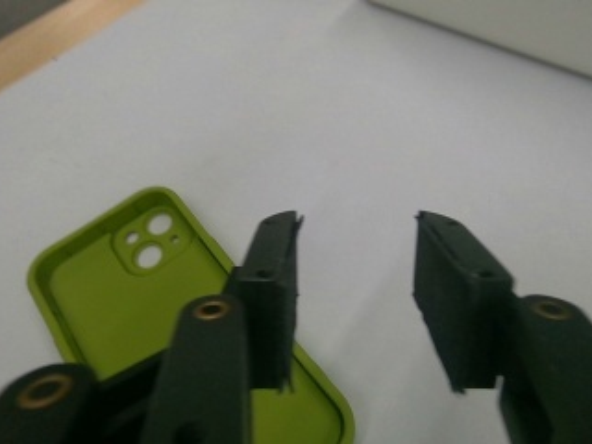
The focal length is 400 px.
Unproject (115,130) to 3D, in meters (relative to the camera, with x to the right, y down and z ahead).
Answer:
(-0.108, -0.055, 0.247)

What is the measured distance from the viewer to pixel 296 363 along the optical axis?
16.3 centimetres

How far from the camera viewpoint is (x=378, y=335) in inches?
6.62

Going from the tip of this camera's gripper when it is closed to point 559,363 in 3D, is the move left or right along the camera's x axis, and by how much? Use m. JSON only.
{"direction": "right", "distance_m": 0.022}

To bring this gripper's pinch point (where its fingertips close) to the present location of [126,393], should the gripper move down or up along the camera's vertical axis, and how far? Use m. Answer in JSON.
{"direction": "down", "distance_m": 0.020}

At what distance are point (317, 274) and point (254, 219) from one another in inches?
1.75

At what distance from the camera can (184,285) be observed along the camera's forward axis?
0.612 ft

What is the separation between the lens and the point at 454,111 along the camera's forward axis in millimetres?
229

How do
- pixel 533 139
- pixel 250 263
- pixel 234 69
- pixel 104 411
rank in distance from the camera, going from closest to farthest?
pixel 104 411, pixel 250 263, pixel 533 139, pixel 234 69

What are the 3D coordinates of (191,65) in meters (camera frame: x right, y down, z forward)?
(-0.070, -0.105, 0.272)

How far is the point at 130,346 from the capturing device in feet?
0.57

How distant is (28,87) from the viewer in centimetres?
27.5

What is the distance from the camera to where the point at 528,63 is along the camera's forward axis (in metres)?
0.24

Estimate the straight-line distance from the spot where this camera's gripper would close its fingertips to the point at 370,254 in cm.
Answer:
7.8

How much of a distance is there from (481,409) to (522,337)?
106 mm

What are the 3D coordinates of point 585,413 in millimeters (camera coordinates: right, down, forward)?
(35, 23, 47)

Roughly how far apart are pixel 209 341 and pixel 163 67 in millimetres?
254

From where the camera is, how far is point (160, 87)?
263 millimetres

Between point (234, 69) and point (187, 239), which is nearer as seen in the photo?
point (187, 239)

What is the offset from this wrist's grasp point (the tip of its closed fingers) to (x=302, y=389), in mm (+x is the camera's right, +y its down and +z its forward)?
(-13, 59, 46)

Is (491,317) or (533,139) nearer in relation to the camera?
(491,317)

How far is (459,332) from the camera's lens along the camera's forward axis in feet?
0.25

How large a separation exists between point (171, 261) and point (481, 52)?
22.9 cm

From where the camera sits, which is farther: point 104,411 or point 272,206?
point 272,206

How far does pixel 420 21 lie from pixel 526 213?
163 mm

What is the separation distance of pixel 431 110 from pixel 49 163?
224mm

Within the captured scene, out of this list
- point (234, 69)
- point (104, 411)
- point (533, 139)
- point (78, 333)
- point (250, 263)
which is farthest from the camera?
point (234, 69)
